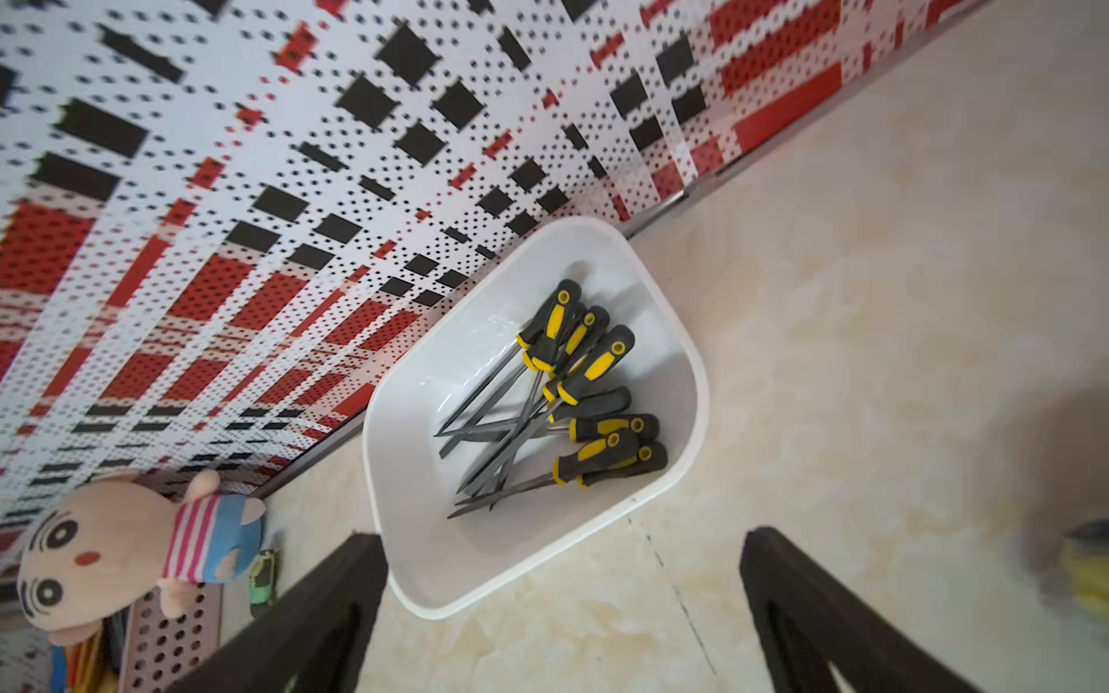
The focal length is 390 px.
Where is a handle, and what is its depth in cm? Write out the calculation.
Pixel: (618, 342)
Edge pixels: (562, 400), (630, 330)
Apparent span = sqrt((630 - 562)^2 + (400 - 330)^2) = 98 px
Real span: about 6.6 cm
Depth = focal length * real span / apparent span = 390 * 6.6 / 98 = 26.3 cm
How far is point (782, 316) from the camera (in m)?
0.24
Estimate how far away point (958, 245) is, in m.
0.20
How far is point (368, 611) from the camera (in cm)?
9.5
